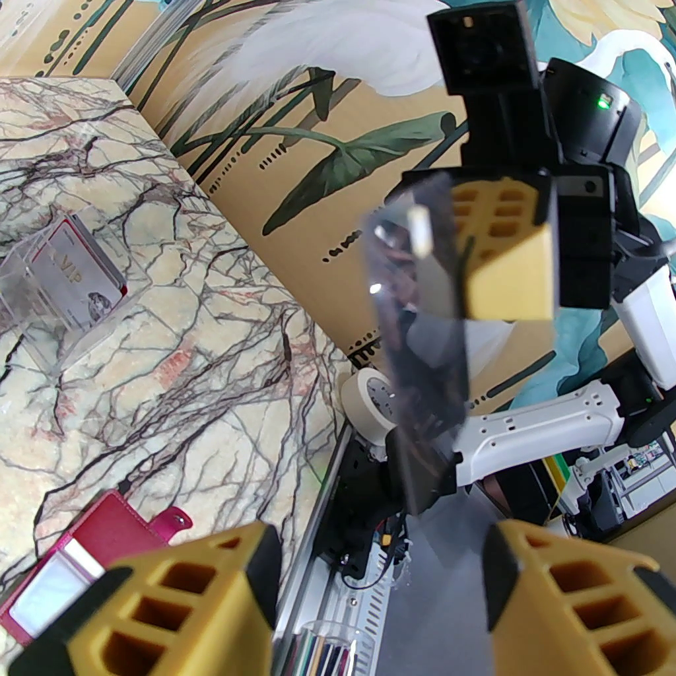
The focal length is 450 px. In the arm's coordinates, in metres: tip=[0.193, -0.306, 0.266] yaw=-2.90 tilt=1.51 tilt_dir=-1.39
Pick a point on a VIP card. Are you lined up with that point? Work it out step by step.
VIP card: pixel (76, 276)
Going straight down, the gripper lands at: (83, 625)
Offset right in the picture ≈ -0.135 m
Offset up in the picture ≈ 0.226 m
Picture right, in the arm's axes = (cos(yaw), sin(yaw)) = (cos(-2.90), sin(-2.90)) = (-0.971, -0.239)
Picture up, in the arm's axes = (-sin(yaw), cos(yaw)) = (0.239, -0.971)
Move = offset right × picture right + offset up × picture up = -0.135 × (-0.971, -0.239) + 0.226 × (0.239, -0.971) = (0.185, -0.187) m
New position = tip + move = (0.193, -0.306) + (0.185, -0.187) = (0.378, -0.493) m
Length of the move = √(0.185² + (-0.187)²) = 0.263 m
Lined up (within 0.02 m)? 0.263 ≥ 0.02, so no
